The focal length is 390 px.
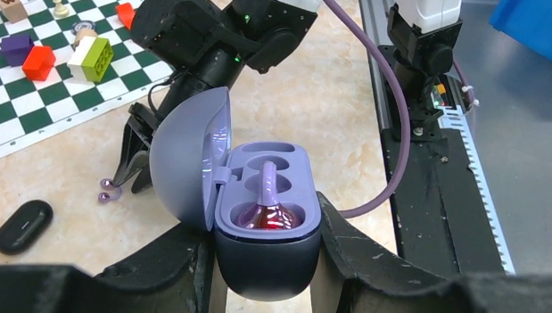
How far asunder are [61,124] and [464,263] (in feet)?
1.786

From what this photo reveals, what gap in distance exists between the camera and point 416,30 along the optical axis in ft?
1.529

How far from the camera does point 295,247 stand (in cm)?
8.9

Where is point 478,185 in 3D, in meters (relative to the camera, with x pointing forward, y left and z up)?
(0.511, -0.266, -0.039)

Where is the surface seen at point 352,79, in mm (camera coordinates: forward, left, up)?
(616, -122, 123)

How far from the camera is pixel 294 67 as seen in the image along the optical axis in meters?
0.620

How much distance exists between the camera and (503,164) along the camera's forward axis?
53.5cm

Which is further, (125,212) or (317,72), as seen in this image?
(317,72)

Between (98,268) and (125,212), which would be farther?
(125,212)

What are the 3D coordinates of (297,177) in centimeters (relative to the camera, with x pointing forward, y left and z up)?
(11.3, -0.6, -0.6)

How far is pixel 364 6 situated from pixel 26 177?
2.053 ft

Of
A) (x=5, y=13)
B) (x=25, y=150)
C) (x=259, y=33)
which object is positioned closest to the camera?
(x=259, y=33)

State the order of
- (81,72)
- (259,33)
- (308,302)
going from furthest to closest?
(81,72)
(308,302)
(259,33)

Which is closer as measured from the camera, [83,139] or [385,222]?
[385,222]

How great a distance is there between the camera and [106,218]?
1.483ft

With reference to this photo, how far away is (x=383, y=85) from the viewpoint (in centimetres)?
60.6

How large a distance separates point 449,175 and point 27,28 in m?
0.701

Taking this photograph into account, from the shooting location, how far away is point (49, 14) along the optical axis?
65.1cm

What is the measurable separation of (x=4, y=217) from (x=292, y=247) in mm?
481

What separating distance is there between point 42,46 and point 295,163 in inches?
23.63

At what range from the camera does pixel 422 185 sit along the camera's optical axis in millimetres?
507

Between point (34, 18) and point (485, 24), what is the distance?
810 mm

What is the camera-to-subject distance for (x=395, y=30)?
50.8cm
